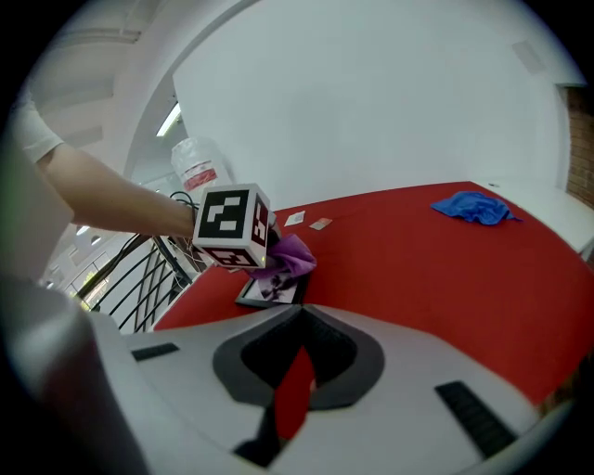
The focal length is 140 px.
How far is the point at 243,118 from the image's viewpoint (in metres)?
0.615

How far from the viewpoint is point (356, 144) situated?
55.0 cm

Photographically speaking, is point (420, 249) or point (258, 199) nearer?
point (258, 199)

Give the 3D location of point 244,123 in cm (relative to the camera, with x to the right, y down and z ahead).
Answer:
(-30.5, -62.9, 63.1)

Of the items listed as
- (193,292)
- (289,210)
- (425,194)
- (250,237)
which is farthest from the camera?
(289,210)

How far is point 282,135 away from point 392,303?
79.3cm

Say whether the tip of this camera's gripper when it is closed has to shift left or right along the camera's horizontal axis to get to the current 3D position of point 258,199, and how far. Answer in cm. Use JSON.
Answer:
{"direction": "left", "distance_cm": 3.7}

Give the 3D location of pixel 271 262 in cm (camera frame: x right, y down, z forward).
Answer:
(-5.2, 4.9, 25.9)

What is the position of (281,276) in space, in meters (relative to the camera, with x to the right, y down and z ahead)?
(-0.041, 0.095, 0.318)

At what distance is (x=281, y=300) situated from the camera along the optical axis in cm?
25.9

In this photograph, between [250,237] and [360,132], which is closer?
[250,237]

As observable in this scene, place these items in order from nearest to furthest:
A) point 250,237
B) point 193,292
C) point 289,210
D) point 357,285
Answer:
point 250,237 < point 357,285 < point 193,292 < point 289,210

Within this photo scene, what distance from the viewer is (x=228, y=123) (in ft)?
2.130

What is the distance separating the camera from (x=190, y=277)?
1.933m

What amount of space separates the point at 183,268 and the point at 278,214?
2.482m

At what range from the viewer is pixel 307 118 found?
0.548 meters

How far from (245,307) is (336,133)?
74.7 cm

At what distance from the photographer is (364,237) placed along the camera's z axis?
0.366 metres

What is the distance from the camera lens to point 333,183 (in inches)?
26.74

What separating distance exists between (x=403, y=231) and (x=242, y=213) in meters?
0.389

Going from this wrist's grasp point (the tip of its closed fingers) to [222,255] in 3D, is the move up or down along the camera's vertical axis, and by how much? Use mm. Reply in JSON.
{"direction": "up", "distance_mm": 31}

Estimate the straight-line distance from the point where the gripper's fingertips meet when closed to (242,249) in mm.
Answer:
66

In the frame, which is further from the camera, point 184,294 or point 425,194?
point 425,194

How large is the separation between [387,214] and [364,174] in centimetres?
29.3

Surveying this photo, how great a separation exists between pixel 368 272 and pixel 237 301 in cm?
29.0

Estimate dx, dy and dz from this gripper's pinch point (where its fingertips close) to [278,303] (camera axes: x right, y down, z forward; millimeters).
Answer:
(-32, 78, 147)

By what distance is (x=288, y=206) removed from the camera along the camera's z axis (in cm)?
82.6
